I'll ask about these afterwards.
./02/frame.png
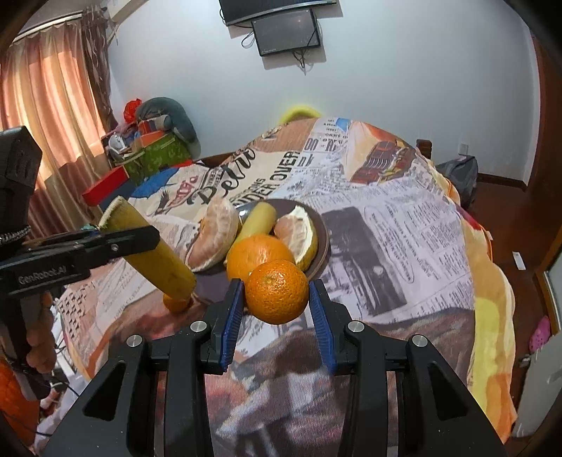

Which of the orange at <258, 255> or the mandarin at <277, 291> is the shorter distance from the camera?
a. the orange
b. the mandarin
b.
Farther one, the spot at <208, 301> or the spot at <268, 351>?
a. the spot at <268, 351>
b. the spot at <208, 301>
b.
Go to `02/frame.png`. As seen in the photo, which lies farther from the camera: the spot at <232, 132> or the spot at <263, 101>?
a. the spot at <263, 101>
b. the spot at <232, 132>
b.
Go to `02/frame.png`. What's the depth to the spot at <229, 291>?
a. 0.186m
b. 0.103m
b.
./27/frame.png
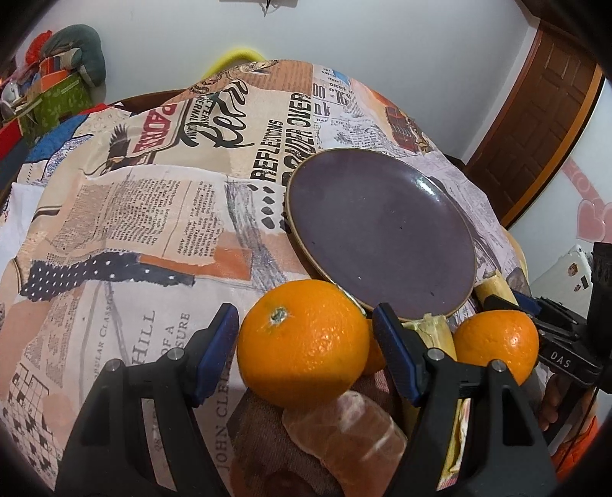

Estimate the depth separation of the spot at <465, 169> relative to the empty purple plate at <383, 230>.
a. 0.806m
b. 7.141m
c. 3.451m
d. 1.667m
d.
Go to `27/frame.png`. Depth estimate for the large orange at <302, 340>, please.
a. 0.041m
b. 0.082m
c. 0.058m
b.
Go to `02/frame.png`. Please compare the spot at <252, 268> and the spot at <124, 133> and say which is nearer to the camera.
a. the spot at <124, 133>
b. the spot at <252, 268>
b.
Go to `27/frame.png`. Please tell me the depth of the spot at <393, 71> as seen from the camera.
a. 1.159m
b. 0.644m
a.
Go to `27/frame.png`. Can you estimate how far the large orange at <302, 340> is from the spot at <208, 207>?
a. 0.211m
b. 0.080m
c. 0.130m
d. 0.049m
c.
